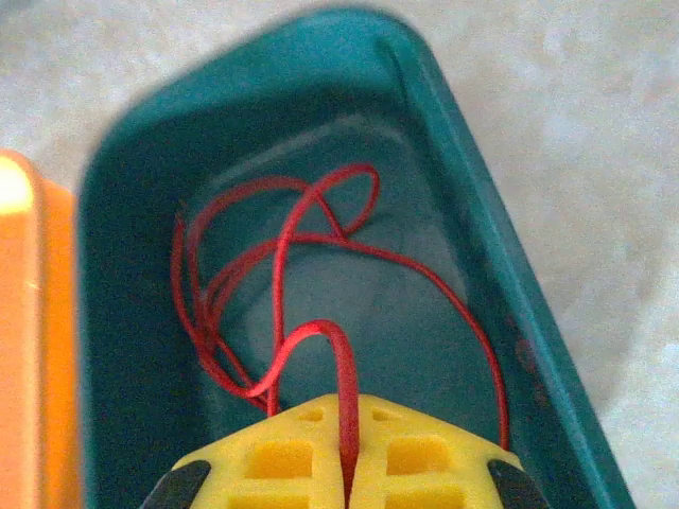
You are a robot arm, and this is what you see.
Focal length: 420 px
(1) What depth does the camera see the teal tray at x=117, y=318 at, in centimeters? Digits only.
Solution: 17.7
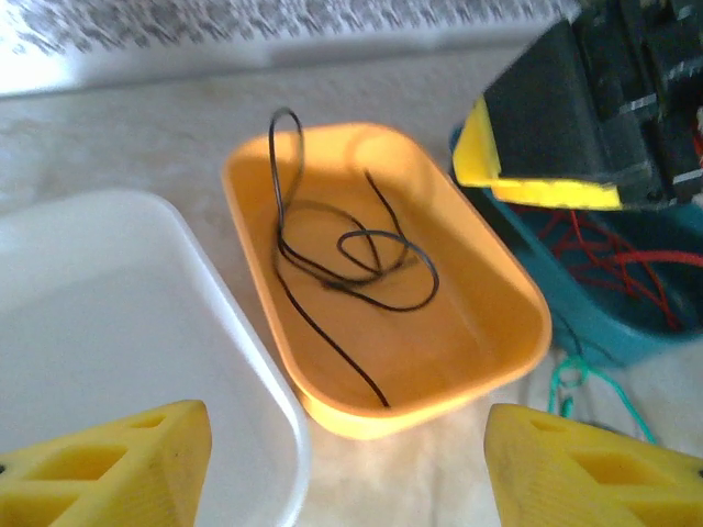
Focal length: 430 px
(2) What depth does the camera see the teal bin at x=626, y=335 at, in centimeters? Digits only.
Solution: 25.7
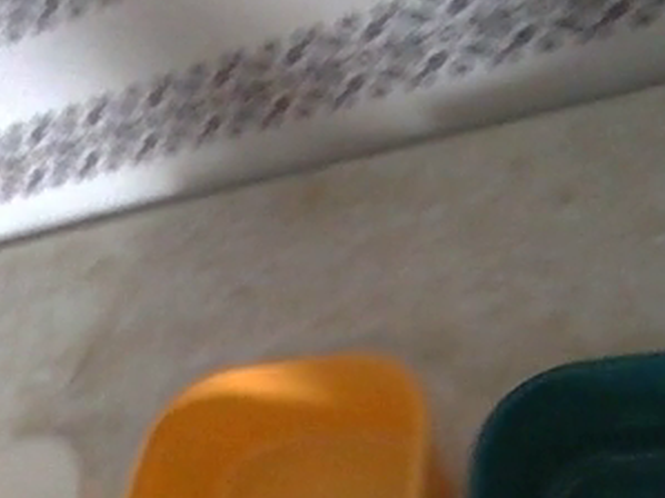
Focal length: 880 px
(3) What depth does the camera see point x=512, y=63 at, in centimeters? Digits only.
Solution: 60.4
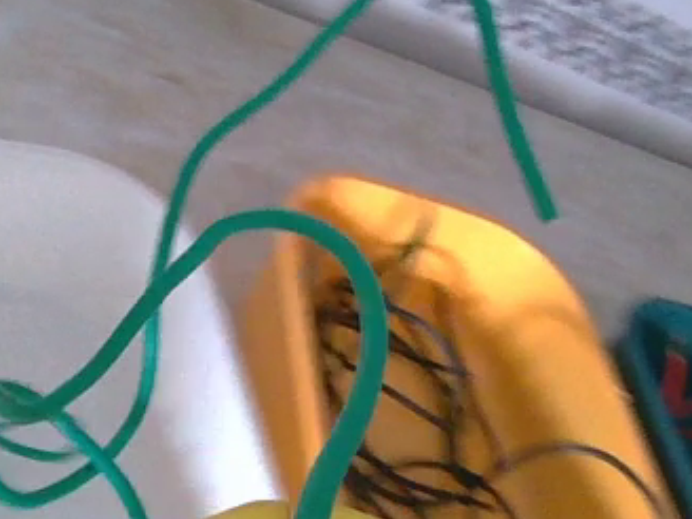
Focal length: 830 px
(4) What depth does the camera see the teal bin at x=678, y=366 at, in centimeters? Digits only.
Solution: 40.1
